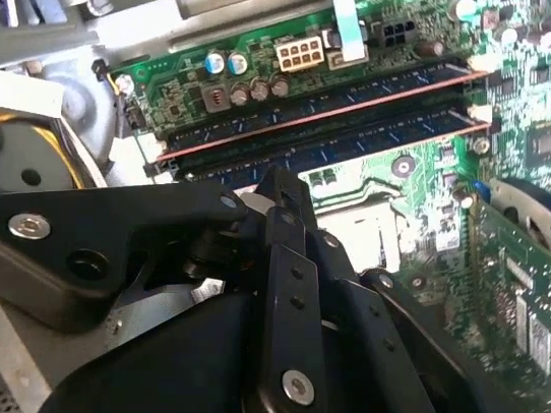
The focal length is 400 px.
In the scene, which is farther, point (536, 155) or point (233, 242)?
point (536, 155)

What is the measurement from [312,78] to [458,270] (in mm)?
143

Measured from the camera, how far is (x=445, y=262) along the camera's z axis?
232 millimetres

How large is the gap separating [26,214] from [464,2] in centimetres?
17.5

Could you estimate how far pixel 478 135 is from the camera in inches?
7.82

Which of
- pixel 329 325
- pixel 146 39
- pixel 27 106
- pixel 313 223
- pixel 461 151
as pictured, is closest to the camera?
pixel 329 325

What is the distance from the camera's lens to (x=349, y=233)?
0.708 feet

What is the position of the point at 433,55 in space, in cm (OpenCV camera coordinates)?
(6.7, -6.4, 17.0)

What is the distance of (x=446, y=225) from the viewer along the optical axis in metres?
0.221

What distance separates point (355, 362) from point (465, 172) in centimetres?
15.9

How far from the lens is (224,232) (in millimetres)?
106

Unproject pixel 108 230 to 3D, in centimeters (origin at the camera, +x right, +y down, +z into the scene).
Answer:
(-3.2, 0.5, 7.6)

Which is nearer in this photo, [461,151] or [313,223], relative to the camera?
[313,223]

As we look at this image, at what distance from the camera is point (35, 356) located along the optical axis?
0.197 feet

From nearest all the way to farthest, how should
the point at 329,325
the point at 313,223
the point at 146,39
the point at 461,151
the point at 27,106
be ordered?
the point at 329,325
the point at 313,223
the point at 27,106
the point at 146,39
the point at 461,151

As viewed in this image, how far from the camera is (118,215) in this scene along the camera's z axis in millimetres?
82

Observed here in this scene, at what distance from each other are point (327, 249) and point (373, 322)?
0.034m

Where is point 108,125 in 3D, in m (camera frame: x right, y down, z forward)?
(-0.083, -0.040, 0.199)

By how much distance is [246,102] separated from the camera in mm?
175

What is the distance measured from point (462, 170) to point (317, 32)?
0.102 metres

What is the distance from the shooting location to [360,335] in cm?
8.2

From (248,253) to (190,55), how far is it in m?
0.109
